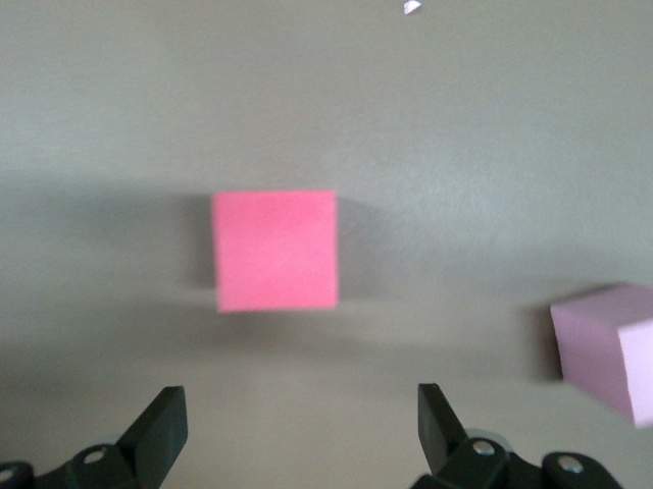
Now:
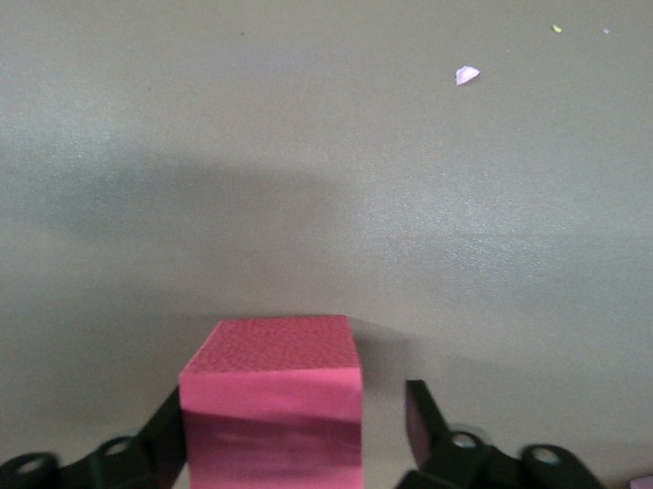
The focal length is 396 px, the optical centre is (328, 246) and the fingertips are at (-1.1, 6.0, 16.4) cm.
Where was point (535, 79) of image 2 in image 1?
[461, 9]
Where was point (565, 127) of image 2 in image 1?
[488, 44]
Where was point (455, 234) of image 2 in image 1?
[409, 125]
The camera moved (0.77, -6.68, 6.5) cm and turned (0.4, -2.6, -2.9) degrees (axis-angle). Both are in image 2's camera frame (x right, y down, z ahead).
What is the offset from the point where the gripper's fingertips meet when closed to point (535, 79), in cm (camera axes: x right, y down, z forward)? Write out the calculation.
Match in image 1: (461, 9)
Lens distortion: small
Corrected for the turn = (461, 9) rotated by (-0.4, 2.6, 2.9) degrees = (493, 16)
Disparity in y = 16 - 79 = -63 px
Pixels from centre = 16 - 246 = -230 px
Depth = (focal length · move down - pixels from centre · move ahead) / disparity = (396 · (-6.68) - (-230) · 6.5) / (-63) = (-2645.28 - (-1495)) / (-63) = -1150.28 / (-63) = 18.3 cm
Right of the camera = (x - centre x) · depth / focal length = (535 - 328) · 18.3 / 396 = 9.6 cm
Down from the camera = (y - centre y) · depth / focal length = (79 - 246) · 18.3 / 396 = -7.7 cm
Offset = (right, down, depth) - fingertips = (9.6, -7.7, 18.3) - (-1.1, 6.0, 16.4) = (10.7, -13.7, 1.9) cm
Is that point where the fingertips would close? no
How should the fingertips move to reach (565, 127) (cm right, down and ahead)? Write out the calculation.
Match in image 1: (488, 44)
Lens distortion: small
Corrected for the turn = (488, 44) rotated by (-0.4, 2.6, 2.9) degrees = (519, 52)
Disparity in y = 52 - 127 = -75 px
Pixels from centre = 52 - 246 = -194 px
Depth = (focal length · move down - pixels from centre · move ahead) / disparity = (396 · (-6.68) - (-194) · 6.5) / (-75) = (-2645.28 - (-1261)) / (-75) = -1384.28 / (-75) = 18.5 cm
Right of the camera = (x - centre x) · depth / focal length = (565 - 328) · 18.5 / 396 = 11.1 cm
Down from the camera = (y - centre y) · depth / focal length = (127 - 246) · 18.5 / 396 = -5.6 cm
Offset = (right, down, depth) - fingertips = (11.1, -5.6, 18.5) - (-1.1, 6.0, 16.4) = (12.2, -11.6, 2.1) cm
Is that point where the fingertips would close? no
